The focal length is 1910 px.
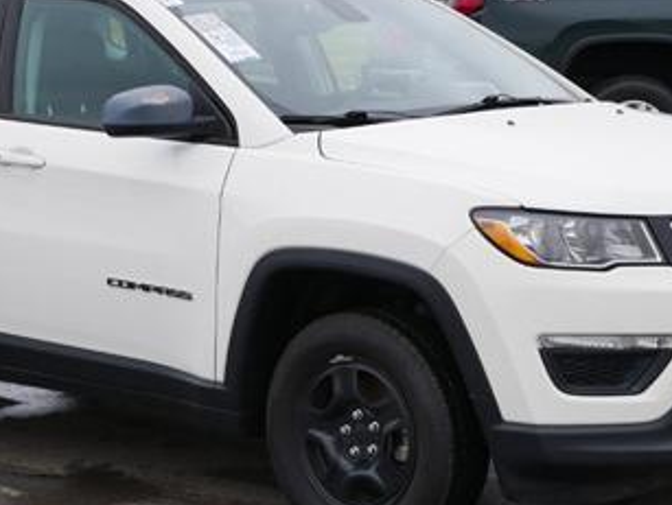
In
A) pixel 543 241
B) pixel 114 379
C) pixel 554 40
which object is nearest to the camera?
pixel 543 241

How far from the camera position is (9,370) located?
6.49 m

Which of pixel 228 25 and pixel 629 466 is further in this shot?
pixel 228 25

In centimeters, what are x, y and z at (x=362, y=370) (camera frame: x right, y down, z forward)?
(8, 34, 553)

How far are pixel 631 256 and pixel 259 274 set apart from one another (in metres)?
1.13

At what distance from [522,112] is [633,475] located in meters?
1.41

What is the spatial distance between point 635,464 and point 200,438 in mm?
2372

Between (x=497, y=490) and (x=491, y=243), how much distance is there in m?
1.47

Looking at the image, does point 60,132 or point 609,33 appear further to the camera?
point 609,33

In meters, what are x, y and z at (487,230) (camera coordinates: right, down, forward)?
(0.41, -0.06, 5.18)

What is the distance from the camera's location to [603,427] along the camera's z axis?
516 centimetres

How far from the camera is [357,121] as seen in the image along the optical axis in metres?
5.88

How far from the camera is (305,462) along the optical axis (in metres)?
5.68

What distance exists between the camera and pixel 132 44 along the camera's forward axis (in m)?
6.22

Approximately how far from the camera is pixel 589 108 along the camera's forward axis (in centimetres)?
644

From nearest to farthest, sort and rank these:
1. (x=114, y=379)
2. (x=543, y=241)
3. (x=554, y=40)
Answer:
(x=543, y=241) < (x=114, y=379) < (x=554, y=40)

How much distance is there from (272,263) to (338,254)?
0.24m

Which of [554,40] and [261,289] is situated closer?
[261,289]

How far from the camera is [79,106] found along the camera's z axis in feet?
20.7

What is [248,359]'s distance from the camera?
576 cm

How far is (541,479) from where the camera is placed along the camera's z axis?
5.26 metres

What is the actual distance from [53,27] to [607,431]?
2.47 meters

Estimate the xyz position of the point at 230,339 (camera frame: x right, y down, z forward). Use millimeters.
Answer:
(-317, 264, 5754)
